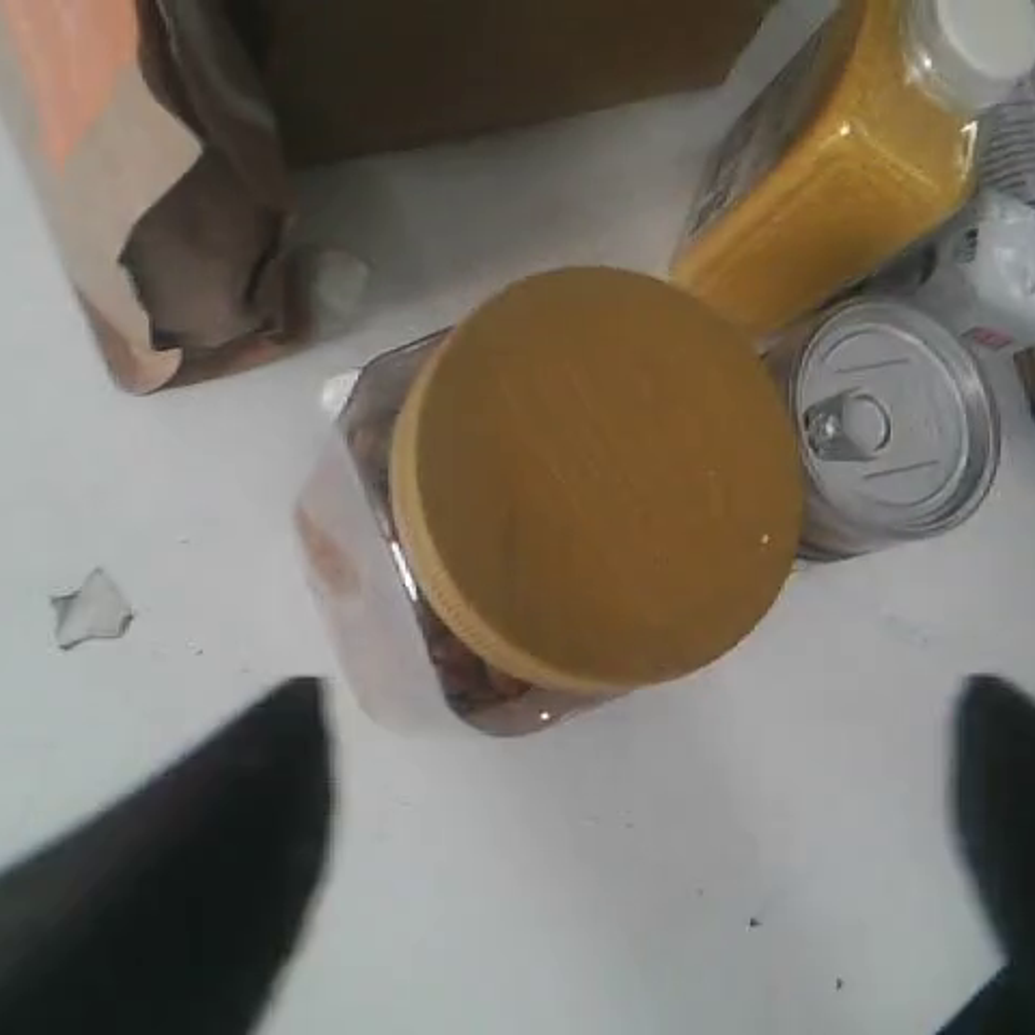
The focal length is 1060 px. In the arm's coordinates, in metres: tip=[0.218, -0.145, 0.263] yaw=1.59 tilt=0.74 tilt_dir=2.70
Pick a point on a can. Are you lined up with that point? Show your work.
Can: at (889, 399)
Going straight down, the gripper lands at: (338, 774)
Error right in the picture: about 0.137 m
Error up in the picture: about 0.107 m
Picture right, in the arm's axes = (cos(yaw), sin(yaw)) = (cos(1.59), sin(1.59)) = (-0.019, 1.000)
Picture up, in the arm's axes = (-sin(yaw), cos(yaw)) = (-1.000, -0.019)
Move = error right * picture right + error up * picture up = 0.137 * (-0.019, 1.000) + 0.107 * (-1.000, -0.019) = (-0.110, 0.135) m
Goal = tip + move = (0.218, -0.145) + (-0.110, 0.135) = (0.108, -0.010) m
Distance to move = sqrt((-0.110)^2 + 0.135^2) = 0.174 m
Lined up (within 0.02 m)? 0.174 >= 0.02, so no
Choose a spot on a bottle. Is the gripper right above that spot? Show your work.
Bottle: at (846, 162)
Going straight down, the gripper lands at: (338, 774)
Error right in the picture: about 0.123 m
Error up in the picture: about 0.183 m
Picture right, in the arm's axes = (cos(yaw), sin(yaw)) = (cos(1.59), sin(1.59)) = (-0.019, 1.000)
Picture up, in the arm's axes = (-sin(yaw), cos(yaw)) = (-1.000, -0.019)
Move = error right * picture right + error up * picture up = 0.123 * (-0.019, 1.000) + 0.183 * (-1.000, -0.019) = (-0.185, 0.120) m
Goal = tip + move = (0.218, -0.145) + (-0.185, 0.120) = (0.033, -0.025) m
Distance to move = sqrt((-0.185)^2 + 0.120^2) = 0.221 m
Lined up (within 0.02 m)? 0.221 >= 0.02, so no
